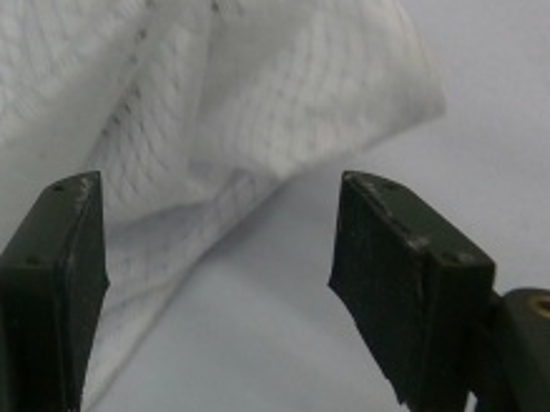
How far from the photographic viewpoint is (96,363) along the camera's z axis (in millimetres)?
158

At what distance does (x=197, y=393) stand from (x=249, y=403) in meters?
0.01

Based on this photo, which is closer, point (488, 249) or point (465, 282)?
point (465, 282)

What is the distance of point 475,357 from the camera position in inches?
3.10

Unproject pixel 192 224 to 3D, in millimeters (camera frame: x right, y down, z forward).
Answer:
(-27, 6, 172)

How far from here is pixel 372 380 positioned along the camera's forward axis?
0.16 m

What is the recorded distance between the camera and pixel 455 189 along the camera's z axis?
19.1 centimetres

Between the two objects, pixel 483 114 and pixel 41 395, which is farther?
pixel 483 114

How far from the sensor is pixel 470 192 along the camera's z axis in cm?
19.0

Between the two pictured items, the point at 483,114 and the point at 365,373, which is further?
the point at 483,114

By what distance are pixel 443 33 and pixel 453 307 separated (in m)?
0.18

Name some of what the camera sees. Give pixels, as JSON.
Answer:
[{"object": "mesh bag", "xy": [161, 96]}]

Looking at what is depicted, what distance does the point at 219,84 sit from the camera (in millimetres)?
146

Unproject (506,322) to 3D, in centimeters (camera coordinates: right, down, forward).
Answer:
(2.8, 1.5, 7.3)

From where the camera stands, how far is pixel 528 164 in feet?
0.64

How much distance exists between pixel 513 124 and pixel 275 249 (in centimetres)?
9.6

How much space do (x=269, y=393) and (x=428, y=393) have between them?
0.275 ft

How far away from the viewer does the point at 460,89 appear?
213mm
